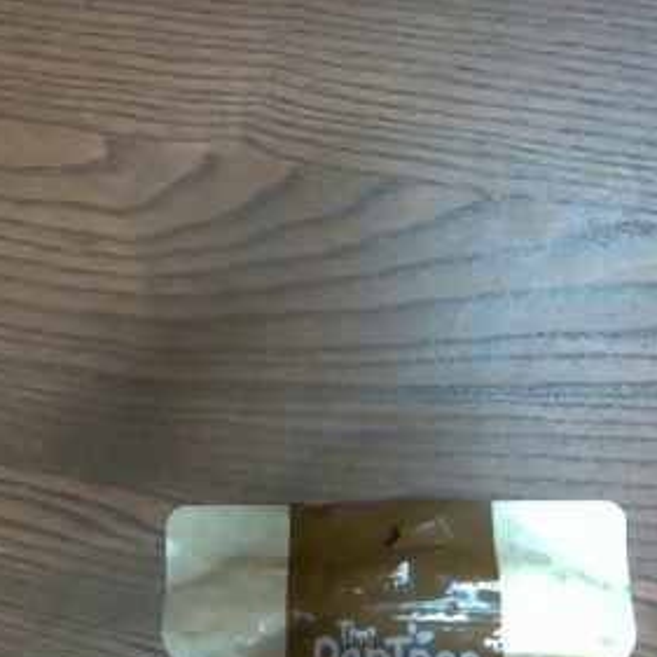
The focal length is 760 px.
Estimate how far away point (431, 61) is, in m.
0.253
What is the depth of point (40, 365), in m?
0.274
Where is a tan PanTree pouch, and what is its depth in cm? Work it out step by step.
Position in the image: (443, 597)
Edges: (164, 640), (632, 640)
Size in the image = 632 - 164 = 468 px
Physical size: about 15.5 cm
Depth = focal length * physical size / size in the image = 760 * 15.5 / 468 = 25.2 cm
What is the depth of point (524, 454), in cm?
25.7
